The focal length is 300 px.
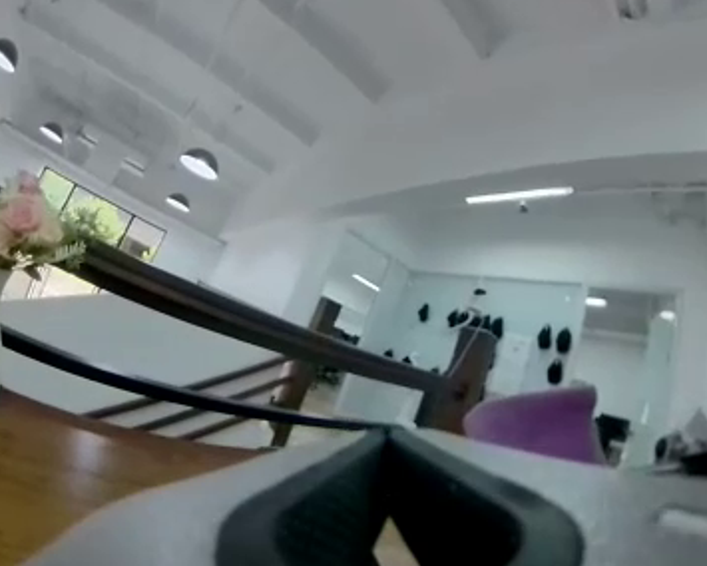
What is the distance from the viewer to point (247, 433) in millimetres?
2113

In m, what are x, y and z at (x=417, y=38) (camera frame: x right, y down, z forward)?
(0.648, -2.656, 2.694)

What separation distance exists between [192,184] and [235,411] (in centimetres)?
653.1

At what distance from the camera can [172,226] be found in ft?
19.90

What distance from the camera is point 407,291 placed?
16.816ft

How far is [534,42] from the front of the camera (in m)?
1.94

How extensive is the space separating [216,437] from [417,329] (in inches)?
133.73

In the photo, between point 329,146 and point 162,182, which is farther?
point 162,182

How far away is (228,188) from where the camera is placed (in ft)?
20.76

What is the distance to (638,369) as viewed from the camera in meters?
3.36

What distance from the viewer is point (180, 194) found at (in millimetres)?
5868

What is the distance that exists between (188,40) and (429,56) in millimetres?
3333

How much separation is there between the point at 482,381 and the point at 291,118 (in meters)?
4.60

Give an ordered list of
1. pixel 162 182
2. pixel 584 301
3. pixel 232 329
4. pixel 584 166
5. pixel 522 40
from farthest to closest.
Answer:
1. pixel 162 182
2. pixel 584 301
3. pixel 522 40
4. pixel 584 166
5. pixel 232 329

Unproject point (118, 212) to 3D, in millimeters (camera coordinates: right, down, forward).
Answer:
(-4945, -1480, 5432)

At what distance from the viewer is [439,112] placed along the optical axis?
8.163ft

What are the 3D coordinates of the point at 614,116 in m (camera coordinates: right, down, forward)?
(1.445, -0.950, 1.213)

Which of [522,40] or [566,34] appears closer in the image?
[566,34]

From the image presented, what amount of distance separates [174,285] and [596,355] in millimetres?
5542

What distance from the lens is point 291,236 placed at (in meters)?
4.31

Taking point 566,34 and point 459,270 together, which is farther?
point 459,270

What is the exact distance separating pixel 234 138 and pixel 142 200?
2.43m

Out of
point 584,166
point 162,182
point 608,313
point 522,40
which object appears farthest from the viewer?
point 162,182
